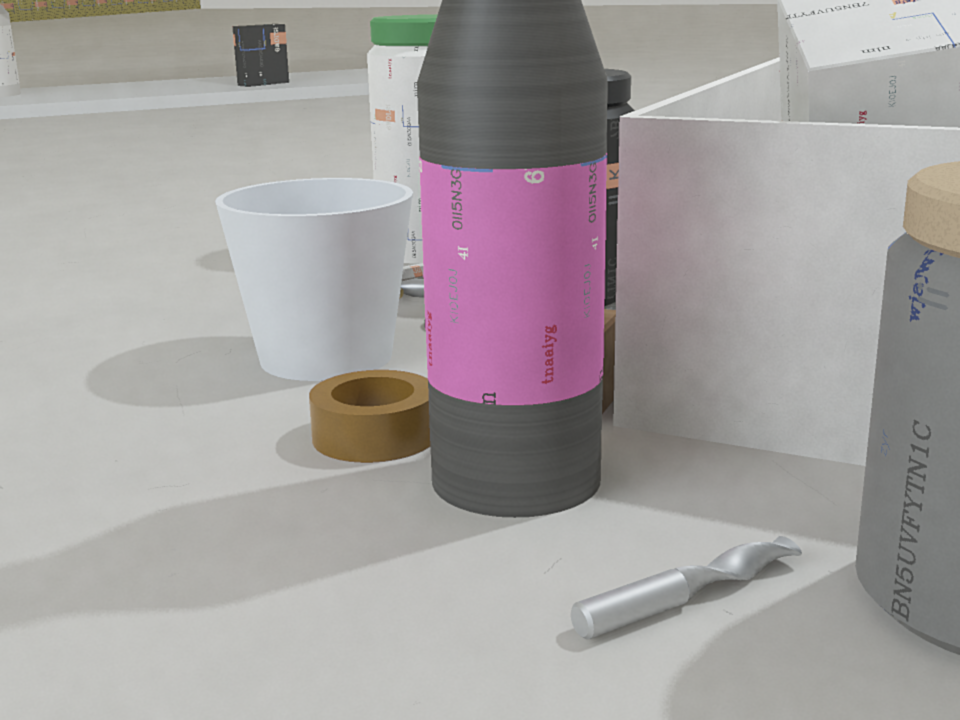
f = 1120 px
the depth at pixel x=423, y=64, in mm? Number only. 347
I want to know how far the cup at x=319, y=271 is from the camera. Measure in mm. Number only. 474
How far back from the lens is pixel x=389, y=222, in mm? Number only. 482
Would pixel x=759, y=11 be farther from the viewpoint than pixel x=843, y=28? yep
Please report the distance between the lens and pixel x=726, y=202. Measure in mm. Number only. 396
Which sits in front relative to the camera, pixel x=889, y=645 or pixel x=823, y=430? pixel x=889, y=645
